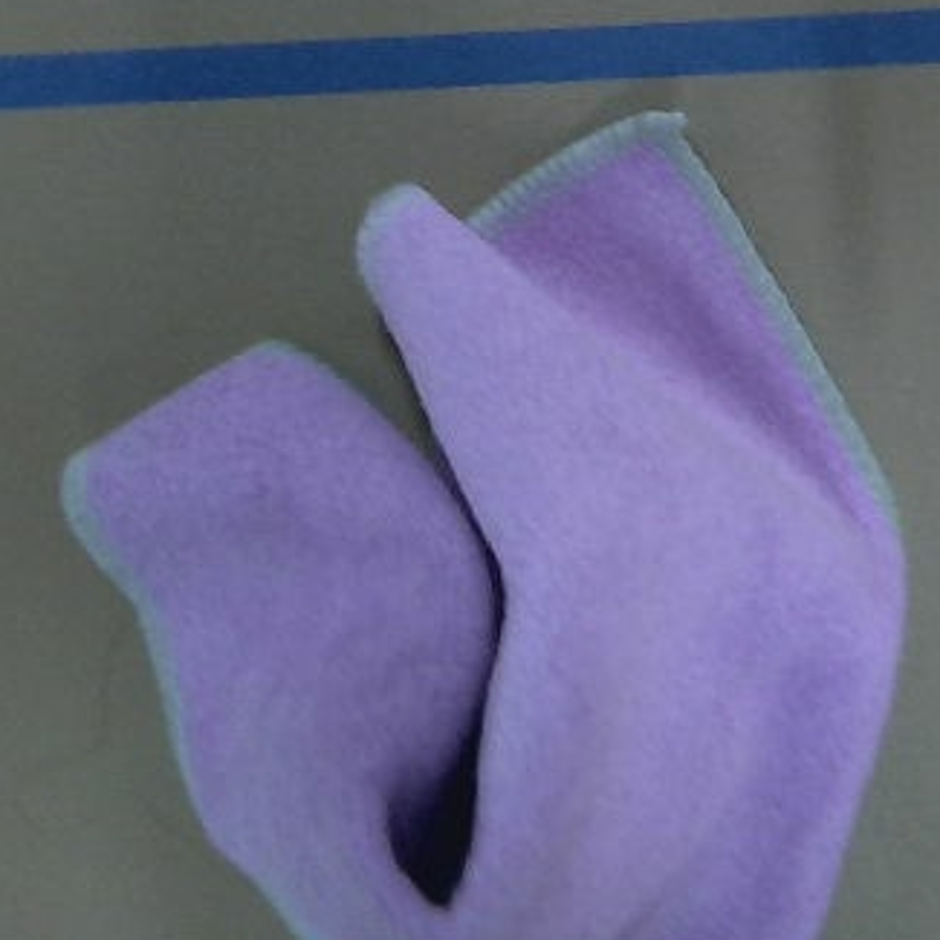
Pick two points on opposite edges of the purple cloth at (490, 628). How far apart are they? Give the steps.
Actual span: about 14.7 cm
Edge pixels: (183, 762), (872, 462)
Apparent span = sqrt((872 - 183)^2 + (762 - 462)^2) = 751 px
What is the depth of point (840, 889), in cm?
27.3
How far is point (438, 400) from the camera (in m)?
0.217
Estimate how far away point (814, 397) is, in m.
0.258
